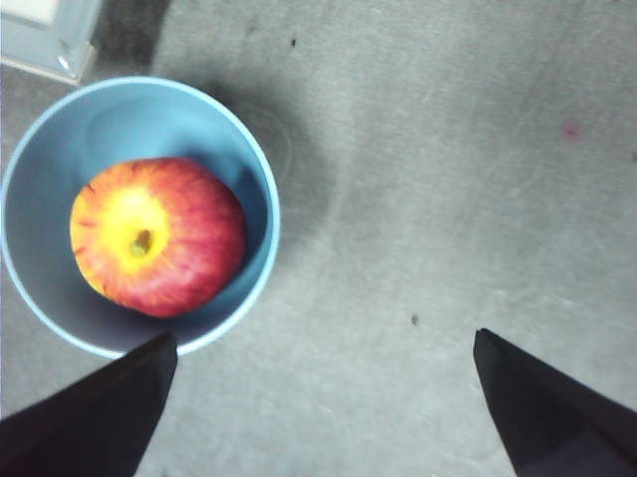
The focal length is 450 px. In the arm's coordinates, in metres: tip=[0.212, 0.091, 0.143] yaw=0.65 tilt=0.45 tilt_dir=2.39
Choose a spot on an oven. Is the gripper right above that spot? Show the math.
Oven: pixel (39, 30)
Where the gripper would land: (343, 306)
Offset right in the image ≈ -0.155 m
Offset up in the image ≈ 0.139 m
Image right, in the arm's axes = (cos(yaw), sin(yaw)) = (cos(0.65), sin(0.65)) = (0.796, 0.605)
Image up, in the arm's axes = (-sin(yaw), cos(yaw)) = (-0.605, 0.796)
Move = offset right × image right + offset up × image up = -0.155 × (0.796, 0.605) + 0.139 × (-0.605, 0.796) = (-0.207, 0.017) m
Goal = tip + move = (0.212, 0.091) + (-0.207, 0.017) = (0.005, 0.108) m
Length of the move = √((-0.207)² + 0.017²) = 0.208 m
Lined up (within 0.02 m)? 0.208 ≥ 0.02, so no
